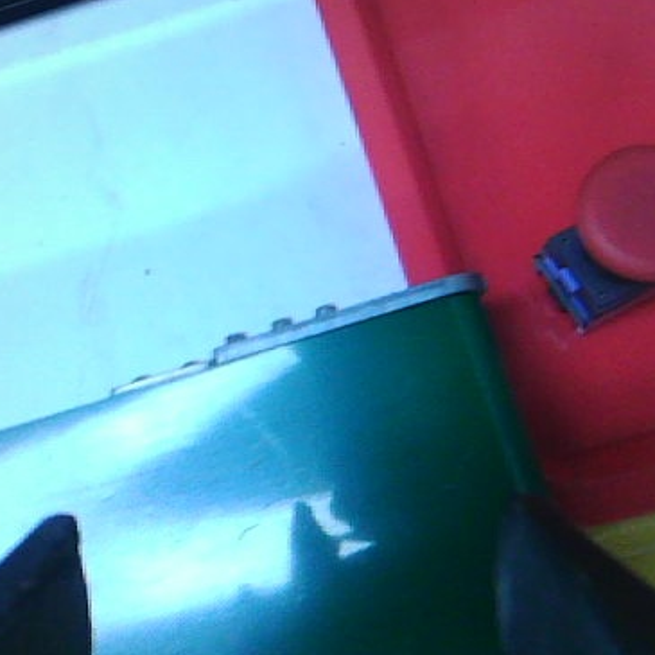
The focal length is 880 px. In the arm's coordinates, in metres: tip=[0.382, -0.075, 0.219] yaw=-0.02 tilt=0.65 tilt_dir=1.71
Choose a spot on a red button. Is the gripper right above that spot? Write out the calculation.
Red button: at (634, 227)
Where the gripper would land: (360, 579)
Offset right in the image ≈ 0.077 m
Offset up in the image ≈ 0.090 m
Image right, in the arm's axes = (cos(yaw), sin(yaw)) = (cos(-0.02), sin(-0.02)) = (1.000, -0.020)
Image up, in the arm's axes = (-sin(yaw), cos(yaw)) = (0.020, 1.000)
Move = offset right × image right + offset up × image up = 0.077 × (1.000, -0.020) + 0.090 × (0.020, 1.000) = (0.079, 0.088) m
New position = tip + move = (0.382, -0.075) + (0.079, 0.088) = (0.461, 0.013) m
Distance to move = √(0.079² + 0.088²) = 0.118 m
Lined up (within 0.02 m)? 0.118 ≥ 0.02, so no
